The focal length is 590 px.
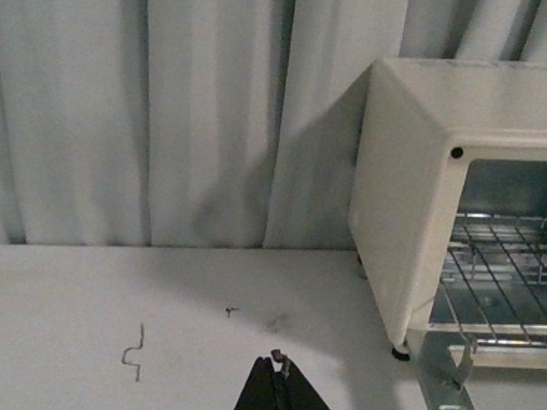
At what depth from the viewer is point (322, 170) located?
1.904 feet

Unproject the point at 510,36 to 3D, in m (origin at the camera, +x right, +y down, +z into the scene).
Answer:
(0.209, -0.149, 0.555)

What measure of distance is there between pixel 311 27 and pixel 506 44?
7.21 inches

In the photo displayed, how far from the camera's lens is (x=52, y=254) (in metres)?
0.590

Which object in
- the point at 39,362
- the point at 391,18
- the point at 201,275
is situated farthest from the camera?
the point at 201,275

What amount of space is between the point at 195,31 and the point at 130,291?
0.796 feet

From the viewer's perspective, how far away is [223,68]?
0.519m

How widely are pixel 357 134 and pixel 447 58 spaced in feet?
0.342

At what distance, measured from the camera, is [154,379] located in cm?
44.9

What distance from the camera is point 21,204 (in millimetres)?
569

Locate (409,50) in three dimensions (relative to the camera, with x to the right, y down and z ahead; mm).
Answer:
(120, -137, 552)

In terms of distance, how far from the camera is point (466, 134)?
1.250 feet

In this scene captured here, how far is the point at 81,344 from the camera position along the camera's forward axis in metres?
0.476

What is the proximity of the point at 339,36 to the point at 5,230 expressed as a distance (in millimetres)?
387

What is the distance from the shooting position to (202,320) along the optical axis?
0.516m

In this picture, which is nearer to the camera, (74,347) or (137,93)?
(74,347)

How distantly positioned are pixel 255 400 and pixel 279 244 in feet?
1.774

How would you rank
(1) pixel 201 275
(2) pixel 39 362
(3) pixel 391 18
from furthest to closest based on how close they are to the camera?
(1) pixel 201 275 → (3) pixel 391 18 → (2) pixel 39 362

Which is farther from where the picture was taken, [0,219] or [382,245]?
[0,219]

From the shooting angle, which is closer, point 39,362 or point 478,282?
point 39,362

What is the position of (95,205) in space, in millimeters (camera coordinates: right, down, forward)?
(-180, 1, 581)

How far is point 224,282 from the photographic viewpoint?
1.875 ft

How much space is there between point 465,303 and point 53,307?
1.160 feet
